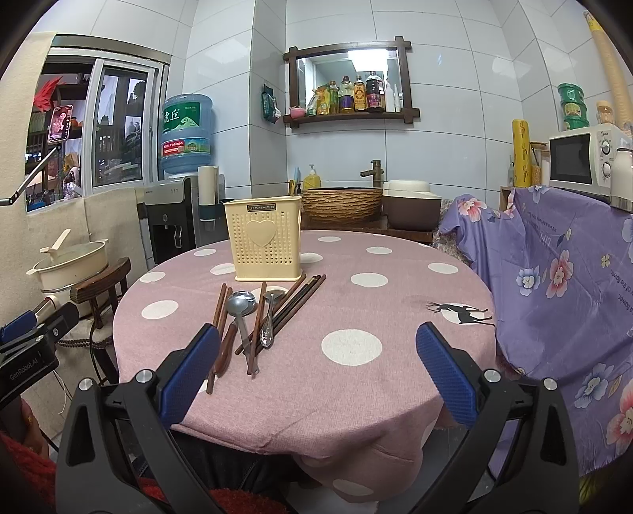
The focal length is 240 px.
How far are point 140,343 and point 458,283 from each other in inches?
21.55

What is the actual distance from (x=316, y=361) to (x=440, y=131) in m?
1.340

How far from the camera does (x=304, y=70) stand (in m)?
1.194

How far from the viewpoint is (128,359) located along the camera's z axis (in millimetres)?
218

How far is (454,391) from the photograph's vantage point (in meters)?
0.067

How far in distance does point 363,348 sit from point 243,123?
1118 mm

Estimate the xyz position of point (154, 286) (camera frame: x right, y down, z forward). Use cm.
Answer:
(-35.2, 6.7, 43.8)

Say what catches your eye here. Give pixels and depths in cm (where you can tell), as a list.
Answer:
- cream perforated utensil holder [263,244]: 44.2 cm
- purple floral cloth [554,276]
- large metal spoon [239,310]: 33.6 cm
- smaller metal spoon [269,316]: 32.4 cm
- basin [342,203]: 95.4 cm
- pink polka-dot cloth [356,316]: 33.3 cm

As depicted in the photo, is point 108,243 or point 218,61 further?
point 218,61

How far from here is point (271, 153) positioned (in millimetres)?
1226

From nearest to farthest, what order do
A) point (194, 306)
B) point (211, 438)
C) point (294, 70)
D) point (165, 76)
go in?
point (211, 438) < point (194, 306) < point (165, 76) < point (294, 70)

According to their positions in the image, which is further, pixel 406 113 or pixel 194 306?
pixel 406 113

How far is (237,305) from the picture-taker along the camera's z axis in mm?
345

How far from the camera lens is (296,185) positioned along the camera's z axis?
137.6 centimetres

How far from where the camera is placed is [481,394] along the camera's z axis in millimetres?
56

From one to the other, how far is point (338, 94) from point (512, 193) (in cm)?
105.4

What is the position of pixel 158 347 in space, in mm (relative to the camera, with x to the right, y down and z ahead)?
(-208, 121, 253)

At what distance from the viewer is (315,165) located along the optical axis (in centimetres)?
136.2
